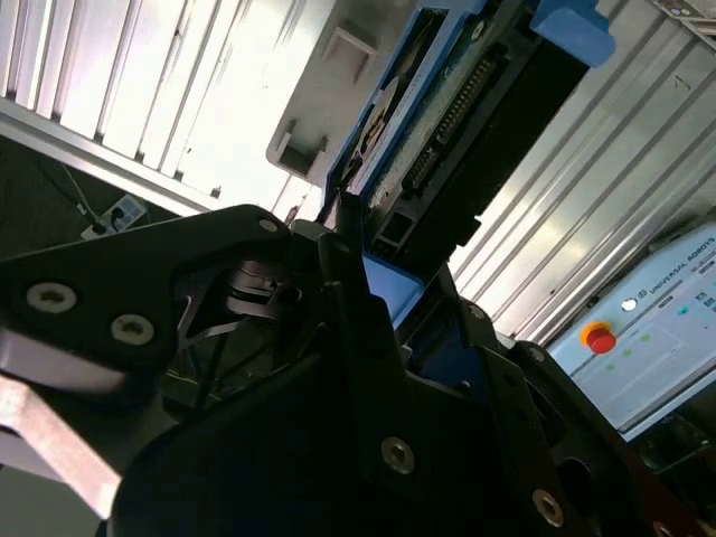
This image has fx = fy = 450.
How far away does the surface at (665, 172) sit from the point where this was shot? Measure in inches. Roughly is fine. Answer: It's roughly 18 in from the lens.
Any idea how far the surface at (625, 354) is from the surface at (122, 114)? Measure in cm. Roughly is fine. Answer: Looks like 62 cm.
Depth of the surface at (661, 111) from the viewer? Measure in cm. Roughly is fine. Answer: Somewhere near 43 cm.
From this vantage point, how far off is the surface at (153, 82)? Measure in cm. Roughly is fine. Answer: About 40 cm.
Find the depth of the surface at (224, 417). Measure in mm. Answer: 66 mm or so.
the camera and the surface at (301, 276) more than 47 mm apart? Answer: yes
